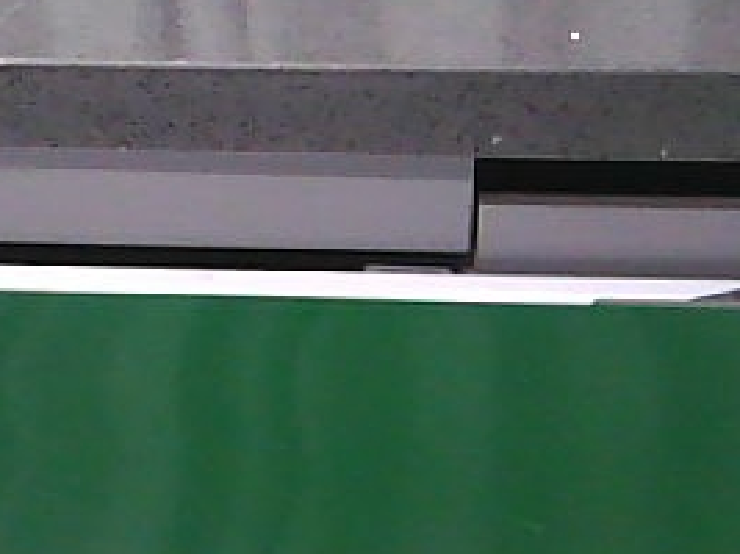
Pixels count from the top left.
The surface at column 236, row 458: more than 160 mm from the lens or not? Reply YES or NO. YES
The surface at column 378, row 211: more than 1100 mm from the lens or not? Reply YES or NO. NO
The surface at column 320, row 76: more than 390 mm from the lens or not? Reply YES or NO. YES
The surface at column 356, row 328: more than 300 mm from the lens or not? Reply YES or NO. YES
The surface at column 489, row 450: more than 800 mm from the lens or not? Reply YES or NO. NO
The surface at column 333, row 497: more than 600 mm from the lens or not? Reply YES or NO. NO
